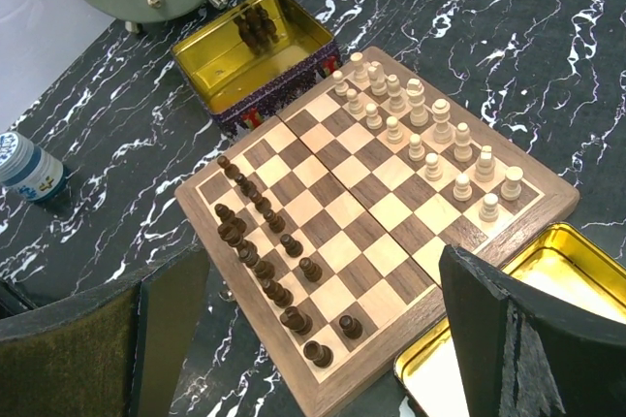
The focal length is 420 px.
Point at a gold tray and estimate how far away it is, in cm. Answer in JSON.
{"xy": [229, 72], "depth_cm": 57.0}
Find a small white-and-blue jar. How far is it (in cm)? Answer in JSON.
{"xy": [15, 164], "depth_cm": 50.2}
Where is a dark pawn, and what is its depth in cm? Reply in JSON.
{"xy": [317, 351], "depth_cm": 31.0}
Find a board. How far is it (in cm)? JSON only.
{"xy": [374, 219], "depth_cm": 38.4}
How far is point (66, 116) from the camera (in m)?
0.627
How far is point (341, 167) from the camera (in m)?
0.420
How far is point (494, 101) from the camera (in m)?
0.444
